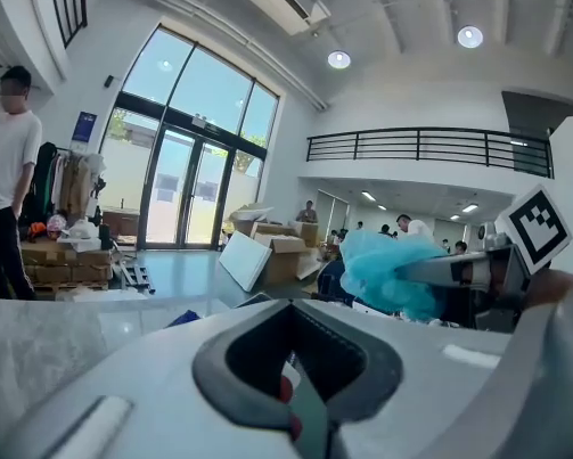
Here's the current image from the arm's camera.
hey which is further back, the spot at (x=275, y=138) or the spot at (x=197, y=145) -> spot at (x=275, y=138)
Tell me whether the spot at (x=162, y=174) is closer to the camera than the spot at (x=161, y=305). Answer yes or no. -> No.
I want the one farther from the camera, the spot at (x=145, y=174) or the spot at (x=224, y=93). -> spot at (x=224, y=93)
